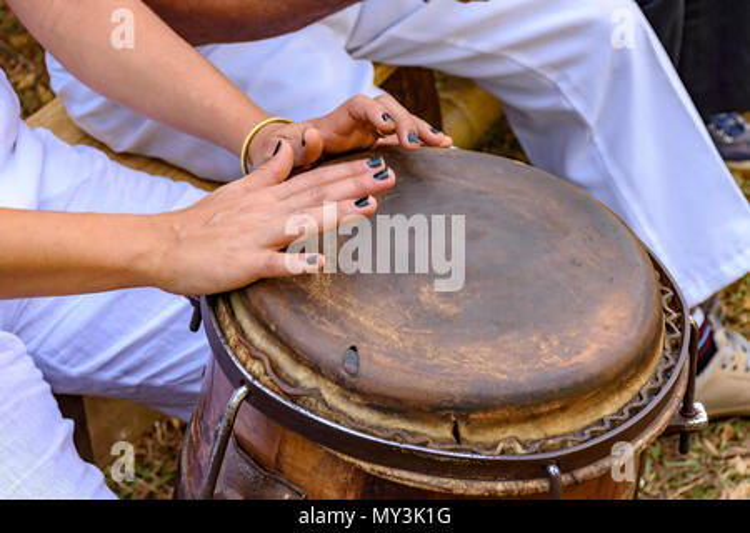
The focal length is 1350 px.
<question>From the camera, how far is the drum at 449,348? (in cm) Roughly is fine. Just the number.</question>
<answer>90</answer>
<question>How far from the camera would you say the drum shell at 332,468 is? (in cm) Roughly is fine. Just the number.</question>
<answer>93</answer>
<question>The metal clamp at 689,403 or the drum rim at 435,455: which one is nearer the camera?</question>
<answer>drum rim</answer>
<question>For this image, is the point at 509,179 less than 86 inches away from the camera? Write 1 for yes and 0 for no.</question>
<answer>1</answer>
